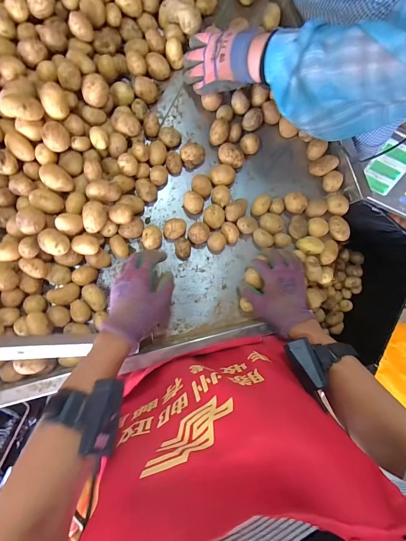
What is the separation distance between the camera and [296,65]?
1.238 feet

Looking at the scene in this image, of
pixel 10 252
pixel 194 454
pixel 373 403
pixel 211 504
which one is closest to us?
pixel 211 504

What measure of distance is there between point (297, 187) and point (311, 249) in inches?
5.36

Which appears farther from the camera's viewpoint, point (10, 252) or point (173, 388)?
point (10, 252)

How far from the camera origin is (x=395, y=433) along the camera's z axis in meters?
0.294

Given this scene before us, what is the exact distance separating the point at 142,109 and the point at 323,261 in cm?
45.3

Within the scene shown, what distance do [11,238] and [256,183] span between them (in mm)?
467

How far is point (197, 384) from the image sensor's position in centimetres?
34.7

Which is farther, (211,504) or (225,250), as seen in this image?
(225,250)

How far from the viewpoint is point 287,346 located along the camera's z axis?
400 mm

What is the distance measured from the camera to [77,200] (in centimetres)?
47.7

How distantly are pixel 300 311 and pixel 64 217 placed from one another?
1.367ft

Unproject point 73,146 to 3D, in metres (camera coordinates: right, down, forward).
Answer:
(-0.217, -0.208, 0.473)

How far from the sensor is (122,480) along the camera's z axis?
0.732 ft

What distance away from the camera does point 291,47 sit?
371mm

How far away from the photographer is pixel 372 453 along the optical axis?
318 mm

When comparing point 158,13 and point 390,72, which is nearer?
point 390,72

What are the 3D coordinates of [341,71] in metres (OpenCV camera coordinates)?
(0.178, -0.256, 0.362)

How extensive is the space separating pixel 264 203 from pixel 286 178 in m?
0.085

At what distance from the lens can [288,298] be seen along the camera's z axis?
47.2 cm

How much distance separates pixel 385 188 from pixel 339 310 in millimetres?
352

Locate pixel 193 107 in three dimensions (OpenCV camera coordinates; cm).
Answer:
(-1.9, -32.4, 55.9)

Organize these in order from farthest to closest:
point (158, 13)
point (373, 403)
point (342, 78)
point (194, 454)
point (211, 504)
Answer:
point (158, 13), point (342, 78), point (373, 403), point (194, 454), point (211, 504)
